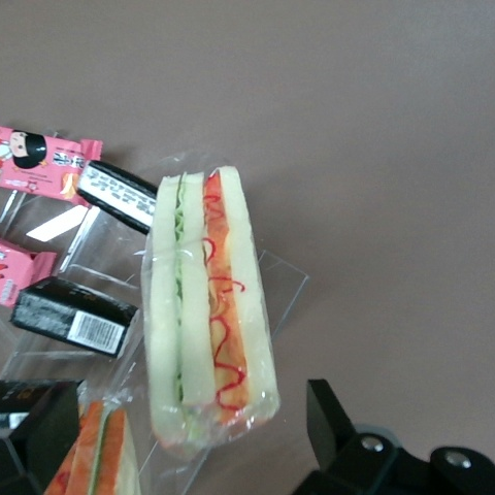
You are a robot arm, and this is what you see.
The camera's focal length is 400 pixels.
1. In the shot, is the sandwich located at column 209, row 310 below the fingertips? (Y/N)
N
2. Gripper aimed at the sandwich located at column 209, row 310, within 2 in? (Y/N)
Y
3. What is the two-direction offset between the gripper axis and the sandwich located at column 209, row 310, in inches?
0.2 in right, then 0.9 in up
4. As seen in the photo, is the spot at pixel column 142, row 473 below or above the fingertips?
below
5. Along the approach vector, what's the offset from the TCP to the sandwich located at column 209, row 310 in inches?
1.0 in
